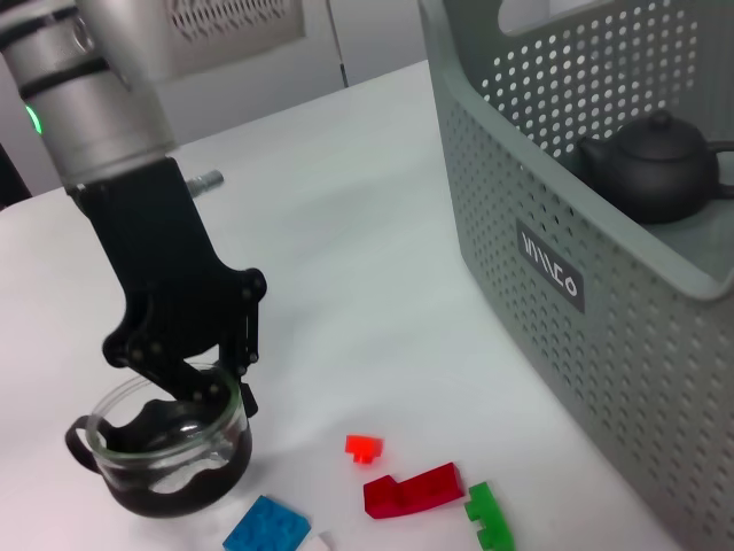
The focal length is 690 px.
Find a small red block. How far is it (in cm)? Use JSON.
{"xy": [365, 448], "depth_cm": 37.1}
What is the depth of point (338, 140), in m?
0.643
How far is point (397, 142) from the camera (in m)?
0.619
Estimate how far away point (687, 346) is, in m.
0.239
